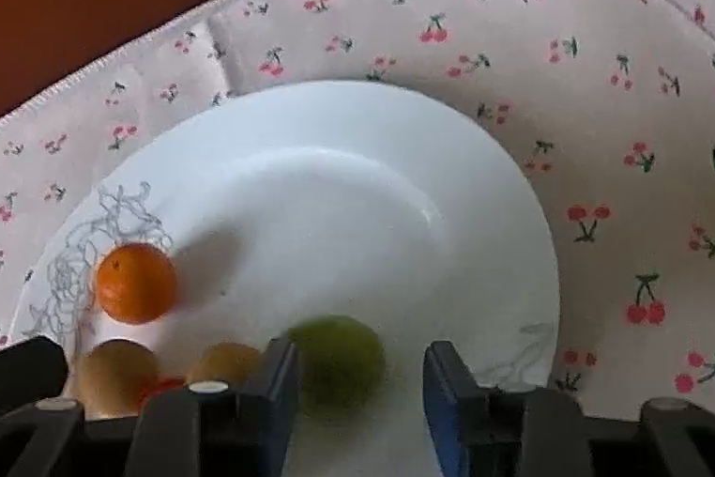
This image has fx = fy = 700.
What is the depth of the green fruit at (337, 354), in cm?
21.2
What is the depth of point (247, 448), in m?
0.09
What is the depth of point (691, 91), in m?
0.21
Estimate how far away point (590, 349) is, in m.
0.20
